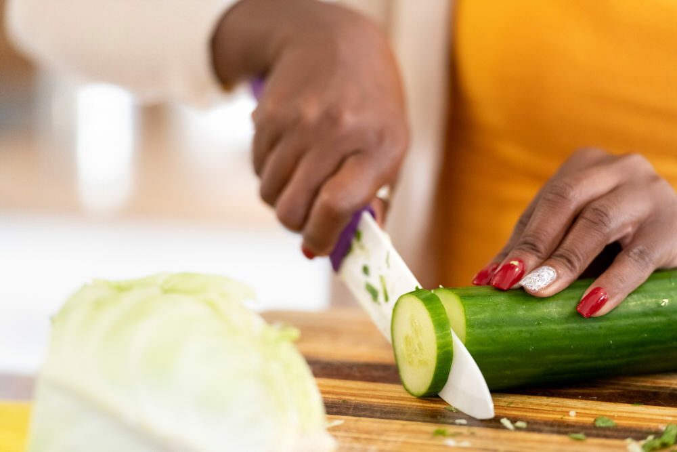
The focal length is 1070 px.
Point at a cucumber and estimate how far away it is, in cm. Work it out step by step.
Pixel: (422, 343)
Endpoints: (416, 290), (426, 396)
Size in pixels = sqrt((426 - 416)^2 + (396 - 290)^2) = 106 px
Actual size ≈ 4.7 cm
Distance from the camera = focal length * actual size / size in pixels = 1070 * 4.7 / 106 = 47.4 cm
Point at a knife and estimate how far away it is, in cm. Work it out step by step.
Pixel: (386, 286)
Endpoints: (251, 80), (487, 417)
Size in pixels = sqrt((487 - 251)^2 + (417 - 80)^2) = 411 px
Actual size ≈ 20.5 cm
Distance from the camera = focal length * actual size / size in pixels = 1070 * 20.5 / 411 = 53.4 cm
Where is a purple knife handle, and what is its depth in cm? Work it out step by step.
Pixel: (353, 221)
Endpoints: (256, 77), (349, 248)
Size in pixels = sqrt((349 - 256)^2 + (248 - 77)^2) = 195 px
Actual size ≈ 10.2 cm
Distance from the camera = focal length * actual size / size in pixels = 1070 * 10.2 / 195 = 56.0 cm
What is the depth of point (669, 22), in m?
0.609
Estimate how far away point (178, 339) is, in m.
0.400
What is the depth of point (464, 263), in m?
0.719
